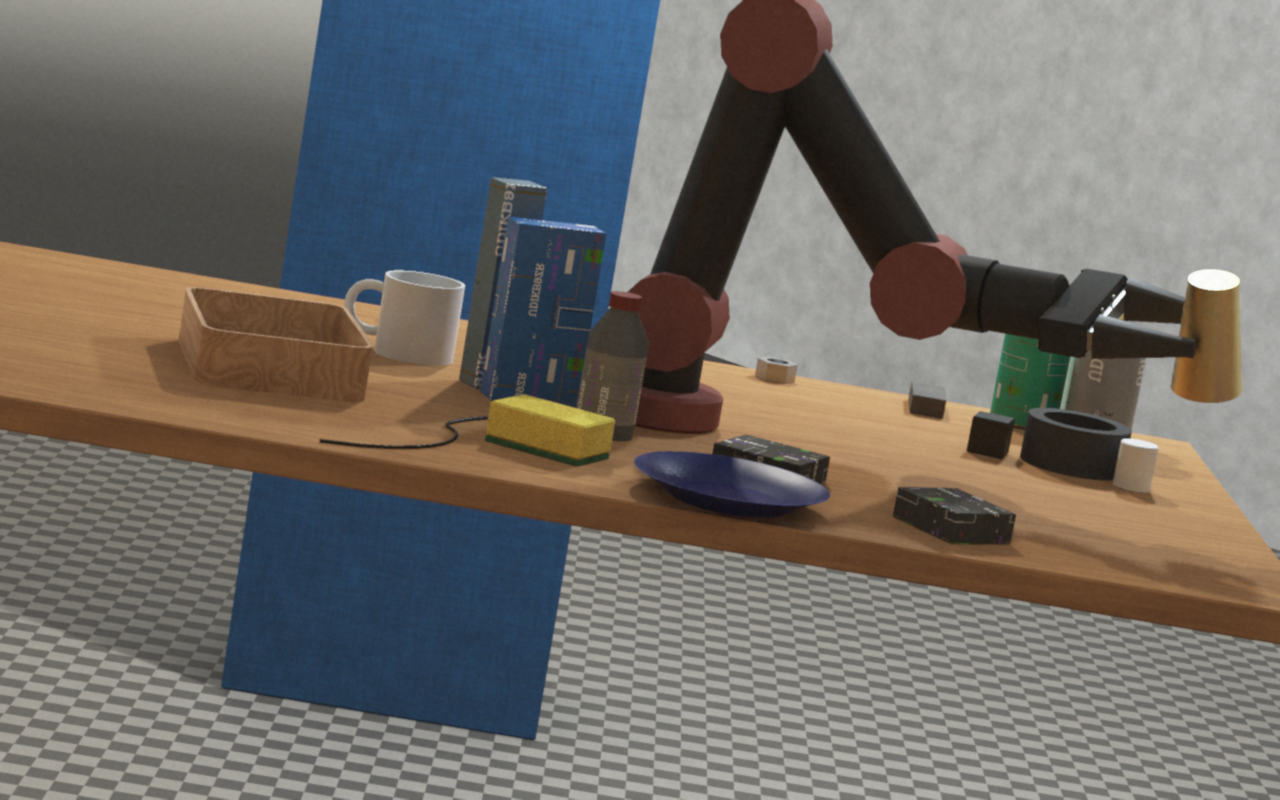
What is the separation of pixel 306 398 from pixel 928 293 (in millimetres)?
612

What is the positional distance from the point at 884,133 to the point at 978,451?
176.88 inches

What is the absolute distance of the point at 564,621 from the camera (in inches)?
206.87

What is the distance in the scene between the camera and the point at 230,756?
4281 millimetres

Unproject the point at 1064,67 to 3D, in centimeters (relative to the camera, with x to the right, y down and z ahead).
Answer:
(98.7, -77.3, 720.2)

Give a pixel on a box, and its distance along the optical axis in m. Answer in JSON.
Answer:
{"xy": [542, 310], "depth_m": 3.007}

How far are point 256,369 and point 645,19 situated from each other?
5.338 ft

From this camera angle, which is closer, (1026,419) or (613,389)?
(613,389)

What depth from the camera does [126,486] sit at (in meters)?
5.653

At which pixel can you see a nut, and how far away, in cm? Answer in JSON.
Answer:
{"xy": [776, 370], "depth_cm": 336.3}

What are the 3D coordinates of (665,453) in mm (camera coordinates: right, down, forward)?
(23, 48, 2809)

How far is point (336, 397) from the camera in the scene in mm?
2893

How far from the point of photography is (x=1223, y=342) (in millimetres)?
2916

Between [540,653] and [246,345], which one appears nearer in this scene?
[246,345]

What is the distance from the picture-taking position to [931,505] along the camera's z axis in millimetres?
2759

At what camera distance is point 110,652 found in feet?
15.272

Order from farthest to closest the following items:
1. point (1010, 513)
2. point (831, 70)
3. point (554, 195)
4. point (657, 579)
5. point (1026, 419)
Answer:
point (657, 579), point (554, 195), point (1026, 419), point (831, 70), point (1010, 513)

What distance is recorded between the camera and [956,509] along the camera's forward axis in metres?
2.745

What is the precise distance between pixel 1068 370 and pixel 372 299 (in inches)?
53.84
